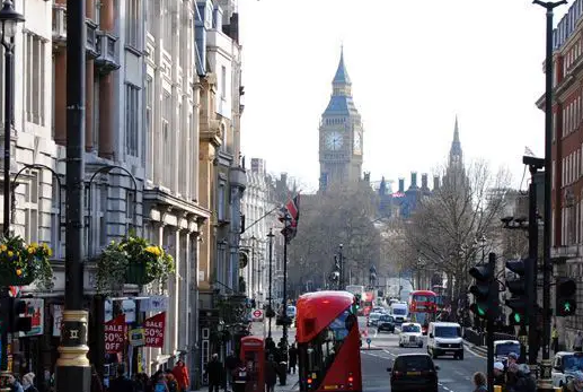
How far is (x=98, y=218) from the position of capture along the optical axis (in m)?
49.6

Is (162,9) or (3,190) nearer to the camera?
(3,190)

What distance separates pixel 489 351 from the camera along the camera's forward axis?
28.4 m

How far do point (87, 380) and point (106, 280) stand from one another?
27.7 m

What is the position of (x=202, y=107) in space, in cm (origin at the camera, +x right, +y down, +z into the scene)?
(-423, -417, 7725)

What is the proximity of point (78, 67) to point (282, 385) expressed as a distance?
52520 mm

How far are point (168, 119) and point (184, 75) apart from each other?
14.9ft

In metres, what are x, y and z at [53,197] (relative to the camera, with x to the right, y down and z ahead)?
(-6.51, 0.03, 44.51)

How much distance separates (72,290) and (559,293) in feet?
46.1

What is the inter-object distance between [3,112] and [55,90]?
29.3 feet

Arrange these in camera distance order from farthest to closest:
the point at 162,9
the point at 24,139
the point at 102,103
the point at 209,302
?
the point at 209,302 → the point at 162,9 → the point at 102,103 → the point at 24,139

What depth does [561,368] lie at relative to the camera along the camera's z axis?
165 ft

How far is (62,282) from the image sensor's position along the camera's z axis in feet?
149

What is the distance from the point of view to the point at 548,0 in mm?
28160

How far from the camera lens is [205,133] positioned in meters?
75.5

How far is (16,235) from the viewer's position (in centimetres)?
3744

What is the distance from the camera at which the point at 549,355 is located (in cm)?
2922

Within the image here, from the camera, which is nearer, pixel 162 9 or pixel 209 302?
pixel 162 9

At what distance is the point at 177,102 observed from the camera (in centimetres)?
6402

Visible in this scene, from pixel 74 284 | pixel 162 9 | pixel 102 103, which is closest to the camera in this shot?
pixel 74 284

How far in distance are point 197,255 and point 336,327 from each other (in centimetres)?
1665

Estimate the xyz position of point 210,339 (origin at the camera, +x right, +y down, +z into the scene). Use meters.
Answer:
(-3.63, 6.40, 72.43)
